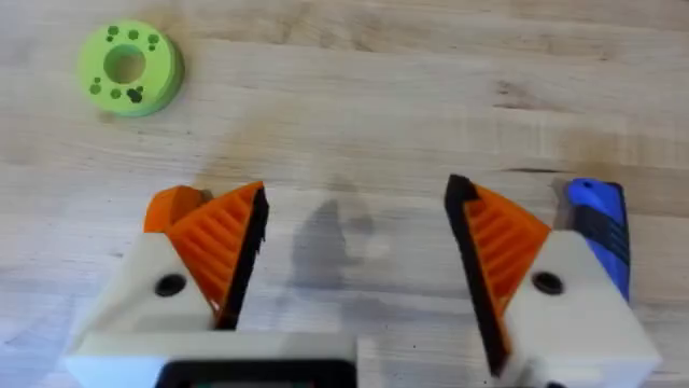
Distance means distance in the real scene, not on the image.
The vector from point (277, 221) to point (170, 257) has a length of 20.6 cm.
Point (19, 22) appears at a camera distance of 38.3 cm.
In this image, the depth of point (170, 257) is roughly 15.5 cm.
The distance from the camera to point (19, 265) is 35.3 cm.
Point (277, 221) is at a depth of 36.0 cm.
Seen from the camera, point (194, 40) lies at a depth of 38.2 cm.
